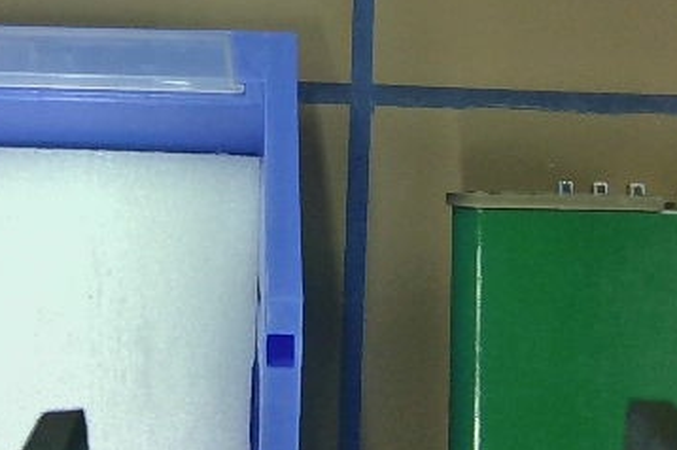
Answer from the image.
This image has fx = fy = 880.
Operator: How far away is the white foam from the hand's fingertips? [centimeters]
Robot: 24.4
